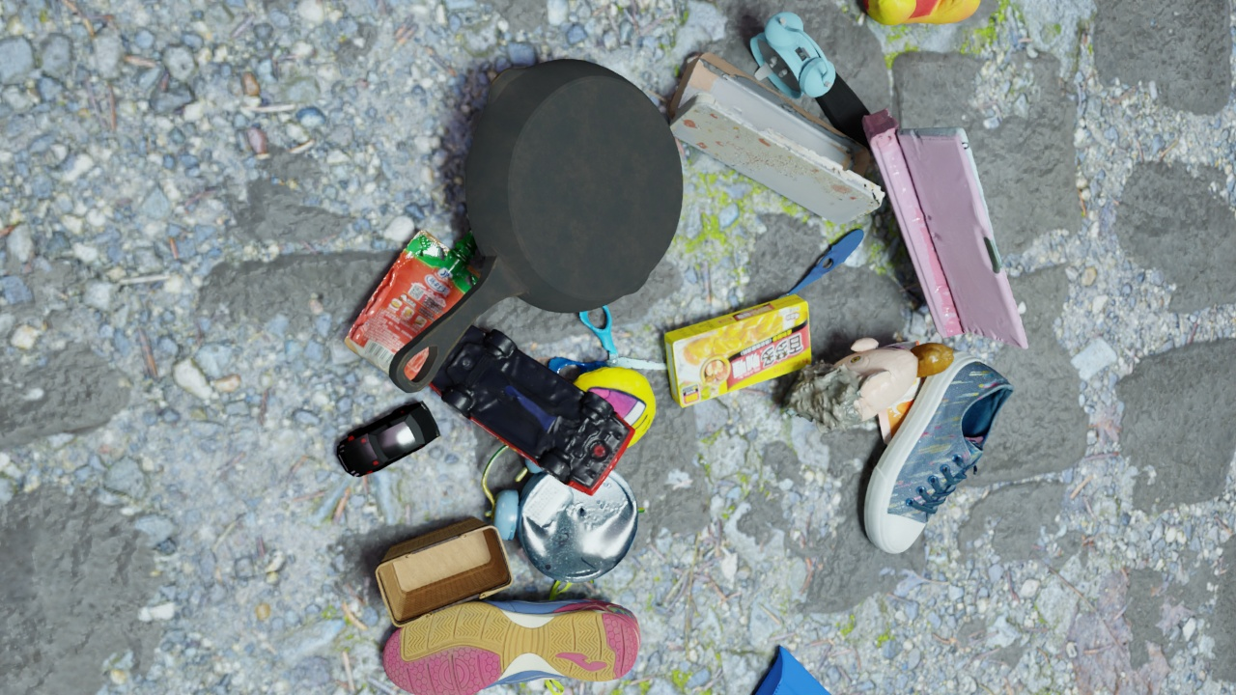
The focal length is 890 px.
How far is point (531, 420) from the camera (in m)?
0.78
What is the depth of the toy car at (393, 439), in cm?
80.5
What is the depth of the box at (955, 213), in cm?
86.5
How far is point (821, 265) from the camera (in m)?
0.92
